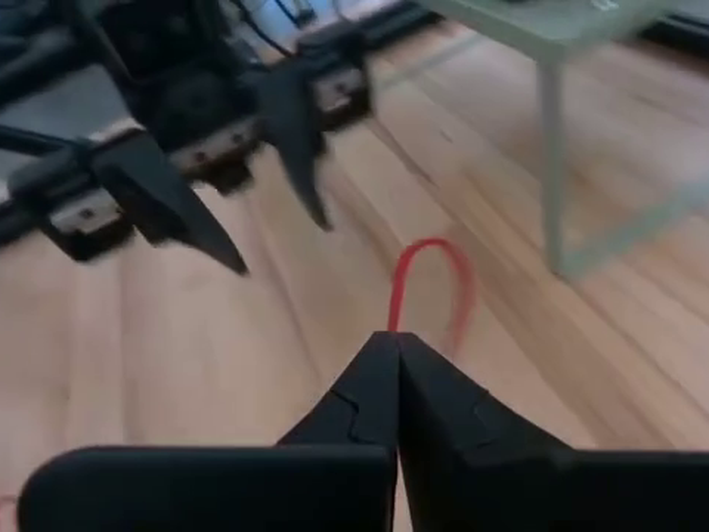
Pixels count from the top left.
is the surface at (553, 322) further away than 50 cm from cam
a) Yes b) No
b)

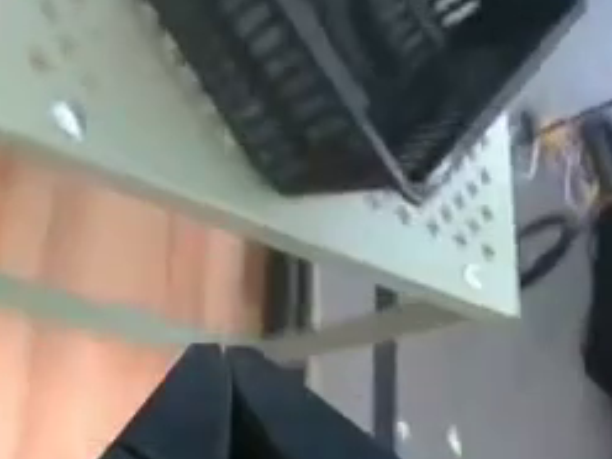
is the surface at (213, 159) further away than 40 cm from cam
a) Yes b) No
b)

